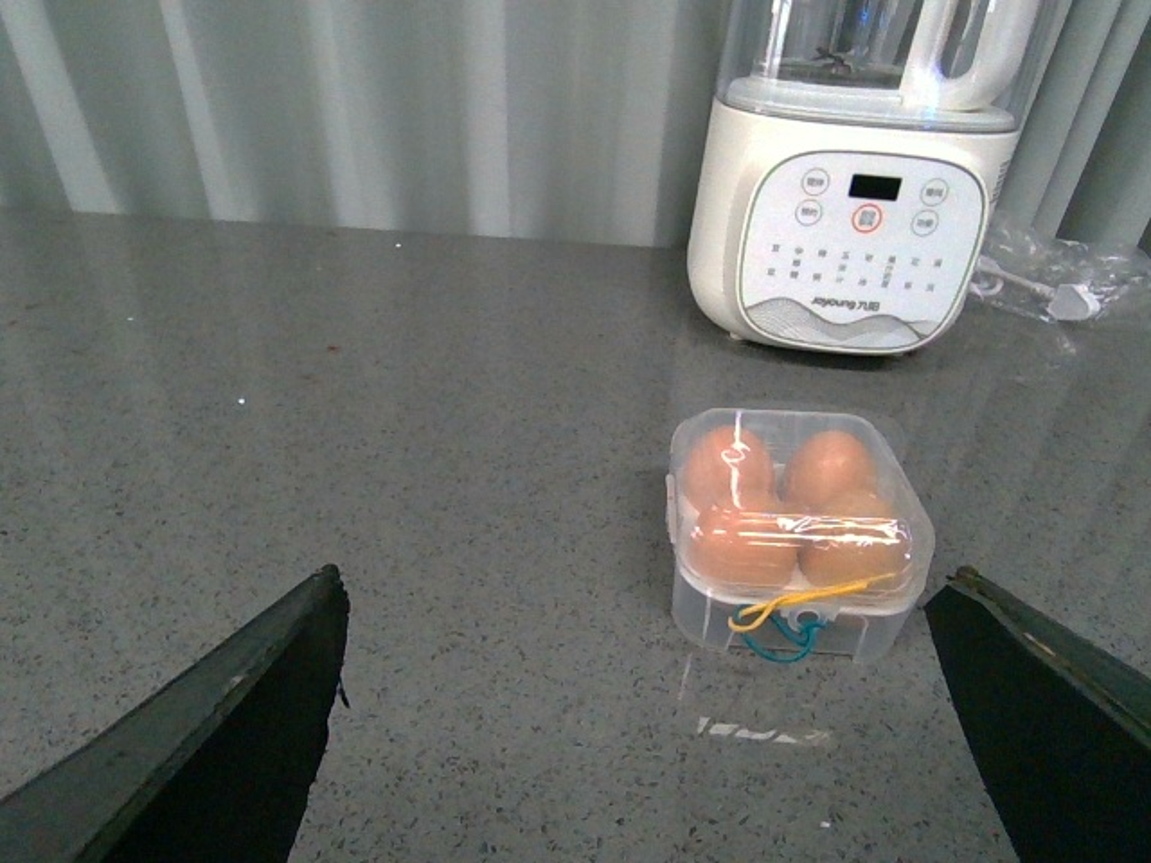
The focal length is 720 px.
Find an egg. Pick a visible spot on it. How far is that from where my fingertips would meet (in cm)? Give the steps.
Where the fingertips would meet: pixel (637, 593), depth ≈ 10.2 cm
Egg: pixel (833, 466), depth ≈ 31.7 cm
Ahead = object depth - fingertip depth = 31.7 - 10.2 = 21.5 cm
Right of the fingertips ≈ 10.5 cm
Down from the fingertips ≈ -1.1 cm
Distance = sqrt(ahead^2 + right^2 + down^2) = sqrt(21.5^2 + 10.5^2 + (-1.1)^2) = 24.0 cm
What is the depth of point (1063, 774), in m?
0.08
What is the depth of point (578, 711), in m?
0.27
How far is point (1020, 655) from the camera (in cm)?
8.2
